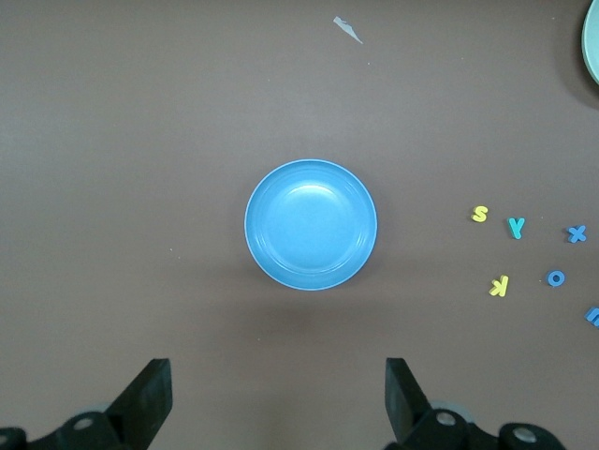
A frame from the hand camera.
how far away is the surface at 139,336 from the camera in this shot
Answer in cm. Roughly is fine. around 60 centimeters
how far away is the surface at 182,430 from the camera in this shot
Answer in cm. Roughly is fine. around 62 centimeters
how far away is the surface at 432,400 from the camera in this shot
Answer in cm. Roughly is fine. around 60 centimeters
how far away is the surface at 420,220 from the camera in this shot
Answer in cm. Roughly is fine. around 56 centimeters
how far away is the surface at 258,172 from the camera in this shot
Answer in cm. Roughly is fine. around 56 centimeters
